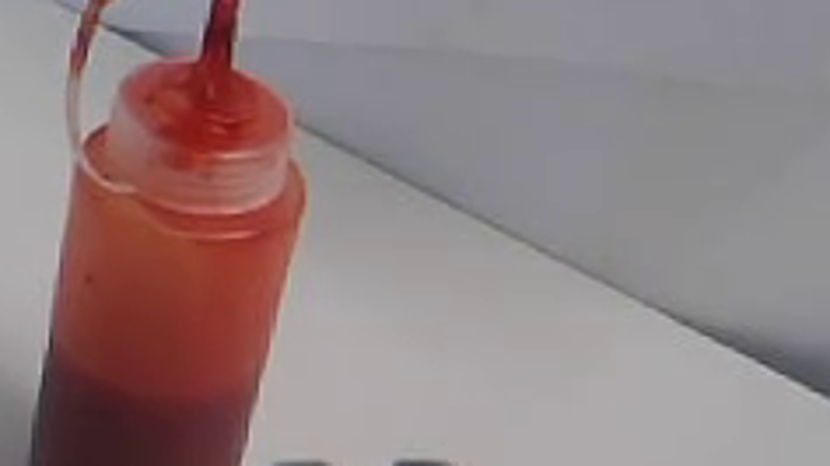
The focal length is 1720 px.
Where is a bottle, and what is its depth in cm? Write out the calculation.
Pixel: (162, 334)
Edges: (59, 274), (282, 294)
Size in pixels = sqrt((282 - 59)^2 + (294 - 274)^2) = 224 px
Actual size: about 6.7 cm
Distance from the camera = focal length * actual size / size in pixels = 1720 * 6.7 / 224 = 51.4 cm
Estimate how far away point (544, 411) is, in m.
0.69
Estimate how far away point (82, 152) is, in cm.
51.1
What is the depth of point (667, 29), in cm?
66.3
